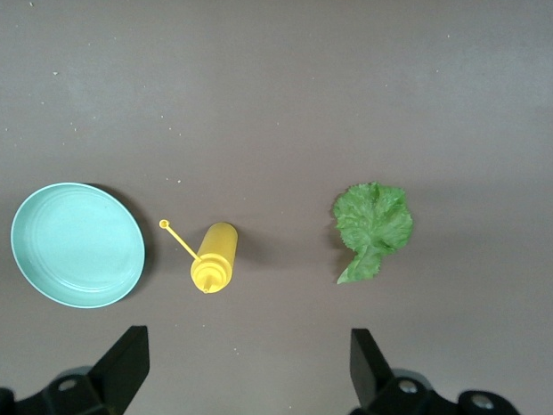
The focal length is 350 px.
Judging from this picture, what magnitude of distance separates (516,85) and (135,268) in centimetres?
61.7

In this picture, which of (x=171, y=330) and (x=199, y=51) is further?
(x=171, y=330)

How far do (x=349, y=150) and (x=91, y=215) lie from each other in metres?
0.399

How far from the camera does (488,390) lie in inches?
23.47

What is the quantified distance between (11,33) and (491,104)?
2.208 ft

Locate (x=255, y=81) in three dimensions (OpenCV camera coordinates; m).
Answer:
(-0.030, -0.176, 0.481)

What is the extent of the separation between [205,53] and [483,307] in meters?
0.584

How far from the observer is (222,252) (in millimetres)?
410

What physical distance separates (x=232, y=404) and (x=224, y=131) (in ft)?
1.551

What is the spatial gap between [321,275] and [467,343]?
279mm

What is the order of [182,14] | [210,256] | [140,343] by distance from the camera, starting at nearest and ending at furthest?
[140,343], [210,256], [182,14]

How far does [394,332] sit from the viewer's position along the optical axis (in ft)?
1.874

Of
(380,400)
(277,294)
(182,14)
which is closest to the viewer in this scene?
(380,400)

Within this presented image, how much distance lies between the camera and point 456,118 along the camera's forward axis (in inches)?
19.40

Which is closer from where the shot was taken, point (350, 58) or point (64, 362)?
point (350, 58)

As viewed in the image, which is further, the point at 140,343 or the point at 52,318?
the point at 52,318

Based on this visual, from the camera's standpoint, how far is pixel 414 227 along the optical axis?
0.530 meters

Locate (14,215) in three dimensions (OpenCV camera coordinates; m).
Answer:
(-0.382, 0.013, 0.497)

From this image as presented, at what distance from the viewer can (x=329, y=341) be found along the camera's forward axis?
1.887 ft

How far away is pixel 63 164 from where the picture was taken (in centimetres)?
50.7

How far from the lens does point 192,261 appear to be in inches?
21.35

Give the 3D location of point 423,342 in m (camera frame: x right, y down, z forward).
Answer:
(0.248, 0.228, 0.575)

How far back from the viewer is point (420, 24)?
18.30 inches
